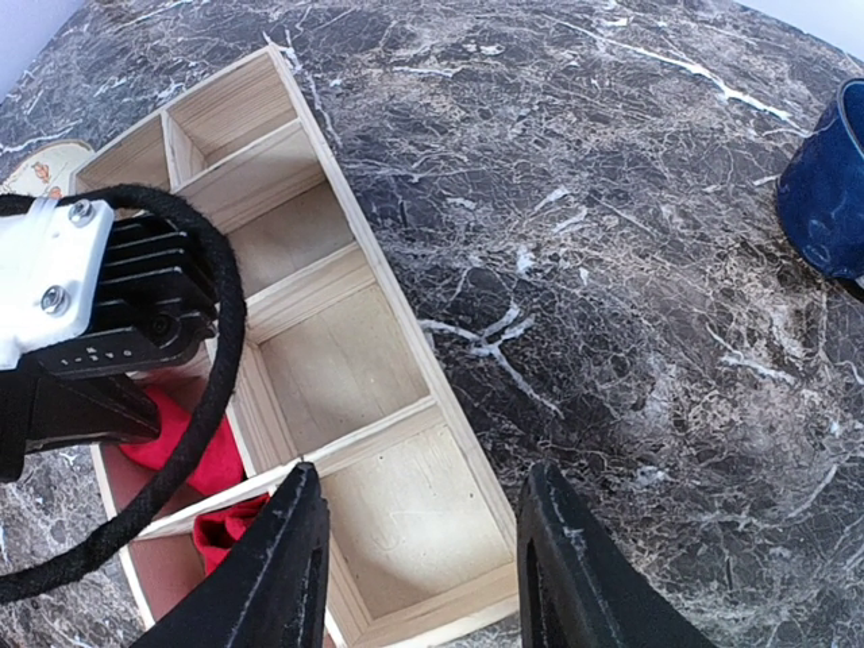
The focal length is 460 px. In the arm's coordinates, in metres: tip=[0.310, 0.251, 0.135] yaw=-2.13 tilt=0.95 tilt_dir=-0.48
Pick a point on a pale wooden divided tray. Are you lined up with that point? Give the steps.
Pale wooden divided tray: pixel (343, 390)
Going straight down, the gripper lands at: (454, 485)
Gap right in the picture ≈ -0.052 m
Gap up in the picture ≈ 0.043 m
Picture right, in the arm's axes = (cos(yaw), sin(yaw)) = (cos(-2.13), sin(-2.13)) = (-0.531, -0.848)
Picture up, in the arm's axes = (-sin(yaw), cos(yaw)) = (0.848, -0.531)
Move = gap right · picture right + gap up · picture up = -0.052 · (-0.531, -0.848) + 0.043 · (0.848, -0.531) = (0.064, 0.021) m
Goal = tip + move = (0.310, 0.251) + (0.064, 0.021) = (0.374, 0.272) m
Length of the move = √(0.064² + 0.021²) = 0.067 m
Lined up (within 0.02 m)? 0.067 ≥ 0.02, so no
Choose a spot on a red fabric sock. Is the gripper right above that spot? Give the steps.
Red fabric sock: pixel (218, 532)
Going straight down, the gripper lands at: (454, 485)
Gap right in the picture ≈ -0.093 m
Gap up in the picture ≈ -0.024 m
Picture right, in the arm's axes = (cos(yaw), sin(yaw)) = (cos(-2.13), sin(-2.13)) = (-0.531, -0.848)
Picture up, in the arm's axes = (-sin(yaw), cos(yaw)) = (0.848, -0.531)
Move = gap right · picture right + gap up · picture up = -0.093 · (-0.531, -0.848) + (-0.024) · (0.848, -0.531) = (0.029, 0.092) m
Goal = tip + move = (0.310, 0.251) + (0.029, 0.092) = (0.339, 0.343) m
Length of the move = √(0.029² + 0.092²) = 0.096 m
Lined up (within 0.02 m)? 0.096 ≥ 0.02, so no
